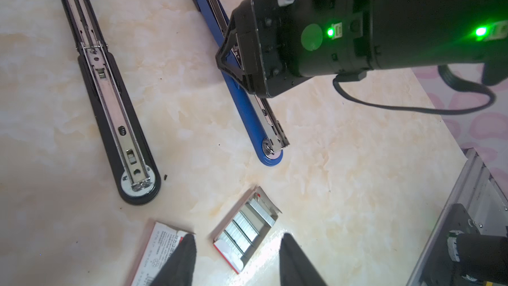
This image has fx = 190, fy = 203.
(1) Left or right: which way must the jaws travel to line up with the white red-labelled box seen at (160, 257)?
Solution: Left.
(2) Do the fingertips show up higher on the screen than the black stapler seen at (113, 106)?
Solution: No.
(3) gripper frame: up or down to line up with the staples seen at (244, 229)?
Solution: Down.
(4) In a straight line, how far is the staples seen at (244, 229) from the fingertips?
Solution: Roughly 0.126 m.
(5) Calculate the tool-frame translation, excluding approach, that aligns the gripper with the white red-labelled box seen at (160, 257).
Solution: 0.065 m to the left, 0.074 m down.
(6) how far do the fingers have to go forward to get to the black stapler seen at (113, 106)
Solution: Roughly 0.104 m.
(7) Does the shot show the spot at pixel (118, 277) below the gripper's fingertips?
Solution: Yes.
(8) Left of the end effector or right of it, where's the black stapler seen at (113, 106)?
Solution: Left.
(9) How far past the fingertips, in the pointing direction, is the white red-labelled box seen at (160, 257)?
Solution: Roughly 0.042 m.
